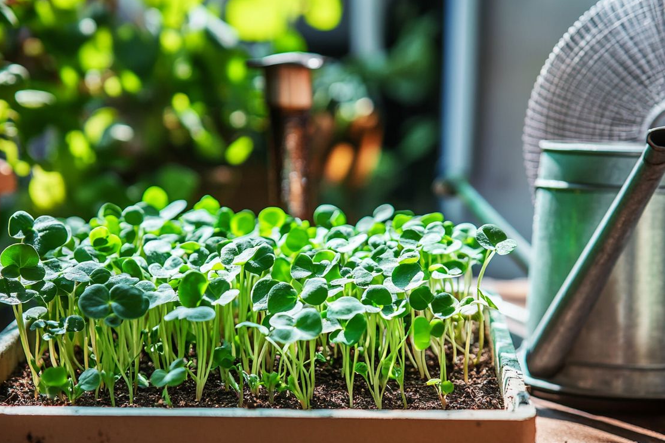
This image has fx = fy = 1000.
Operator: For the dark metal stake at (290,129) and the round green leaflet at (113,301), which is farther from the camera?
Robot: the dark metal stake
